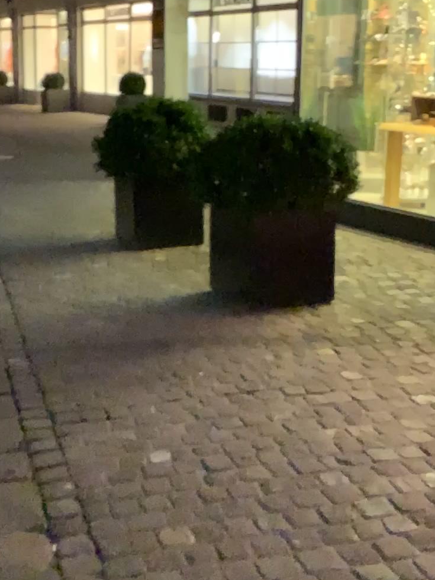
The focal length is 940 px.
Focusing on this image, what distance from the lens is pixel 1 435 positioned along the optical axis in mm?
3213

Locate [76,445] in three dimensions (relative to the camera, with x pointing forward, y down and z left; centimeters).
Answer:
(318, 51, 47)

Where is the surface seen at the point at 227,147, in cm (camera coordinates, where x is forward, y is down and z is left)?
(466, -71, -5)

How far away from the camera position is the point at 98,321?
15.1 feet

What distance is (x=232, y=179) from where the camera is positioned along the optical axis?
470 cm

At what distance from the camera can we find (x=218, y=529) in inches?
104

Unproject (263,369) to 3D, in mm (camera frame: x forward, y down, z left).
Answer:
(3921, 321, -184)

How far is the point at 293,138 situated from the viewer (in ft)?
15.1

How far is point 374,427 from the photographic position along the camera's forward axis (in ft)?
10.9

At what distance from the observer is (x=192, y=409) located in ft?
11.5

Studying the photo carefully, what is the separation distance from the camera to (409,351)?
410 cm

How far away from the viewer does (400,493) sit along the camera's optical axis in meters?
2.83
